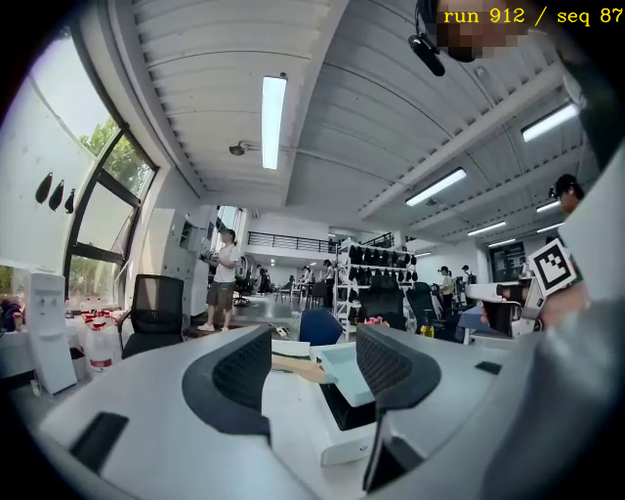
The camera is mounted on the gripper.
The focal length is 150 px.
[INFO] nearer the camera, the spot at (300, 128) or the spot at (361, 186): the spot at (300, 128)
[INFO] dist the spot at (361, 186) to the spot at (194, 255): 333 cm
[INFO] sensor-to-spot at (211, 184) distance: 265 cm
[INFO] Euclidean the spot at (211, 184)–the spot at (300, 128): 243 cm
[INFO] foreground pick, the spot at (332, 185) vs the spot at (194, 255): the spot at (194, 255)
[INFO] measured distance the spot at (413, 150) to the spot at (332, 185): 153 cm
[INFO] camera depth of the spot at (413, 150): 165 cm
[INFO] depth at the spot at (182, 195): 210 cm
